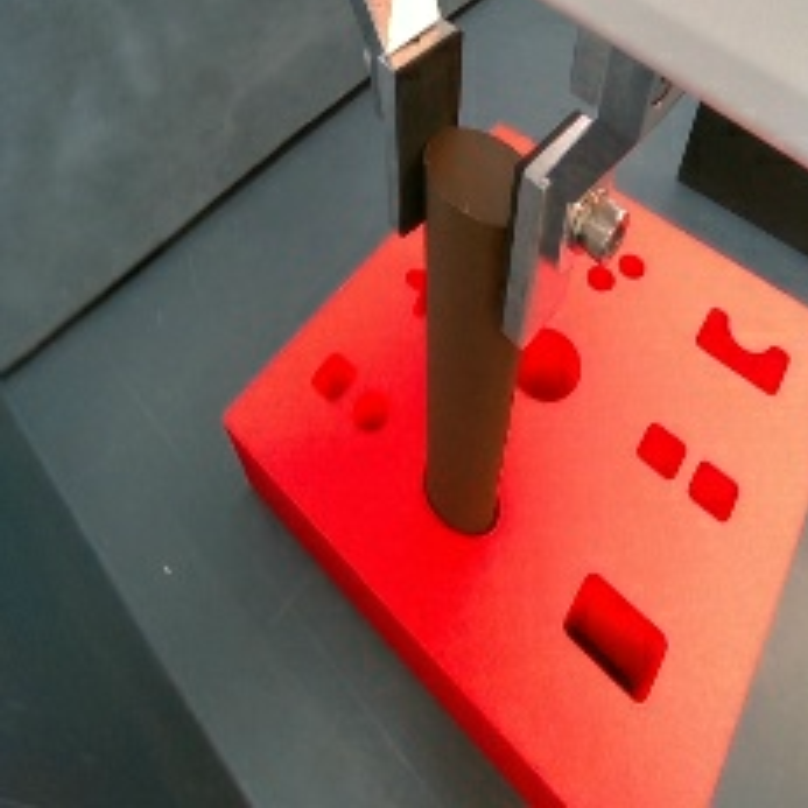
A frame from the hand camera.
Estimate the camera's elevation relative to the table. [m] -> 0.264 metres
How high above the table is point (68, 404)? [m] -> 0.000 metres
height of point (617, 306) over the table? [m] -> 0.049 metres
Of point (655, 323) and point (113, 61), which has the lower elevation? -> point (655, 323)
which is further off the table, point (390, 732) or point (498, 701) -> point (498, 701)
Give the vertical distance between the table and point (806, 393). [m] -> 0.048 metres
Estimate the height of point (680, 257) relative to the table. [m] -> 0.049 metres
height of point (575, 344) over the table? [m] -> 0.050 metres
